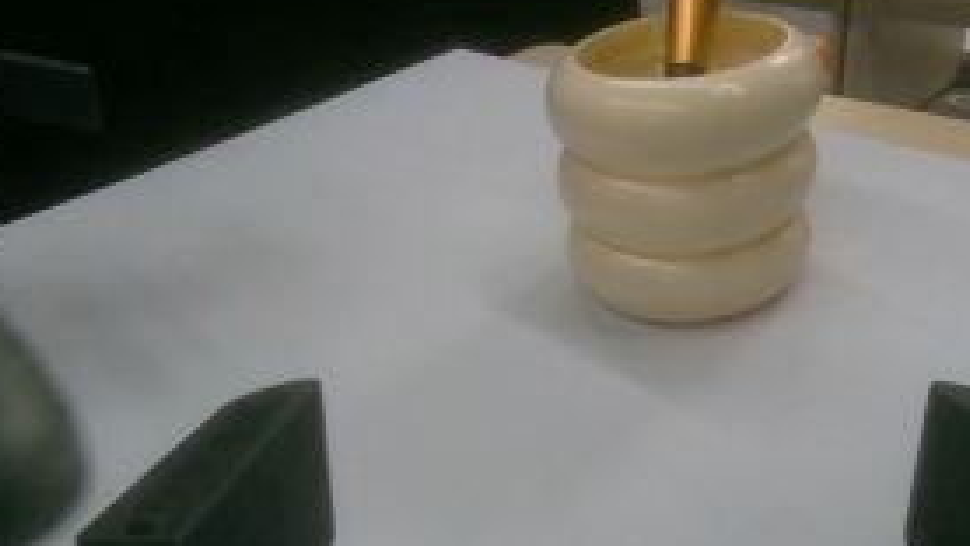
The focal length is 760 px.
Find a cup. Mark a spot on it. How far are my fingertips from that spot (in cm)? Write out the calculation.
Where the fingertips would meet: pixel (608, 411), depth ≈ 11.2 cm
Cup: pixel (688, 173), depth ≈ 27.0 cm
Ahead = object depth - fingertip depth = 27.0 - 11.2 = 15.8 cm
Right of the fingertips ≈ 4.1 cm
Down from the fingertips ≈ -7.5 cm
Straight-line distance = √(ahead² + right² + down²) = √(15.8² + 4.1² + (-7.5)²) = 18.0 cm
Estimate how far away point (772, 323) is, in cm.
31.1
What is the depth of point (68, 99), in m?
0.32
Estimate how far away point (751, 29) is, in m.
0.30
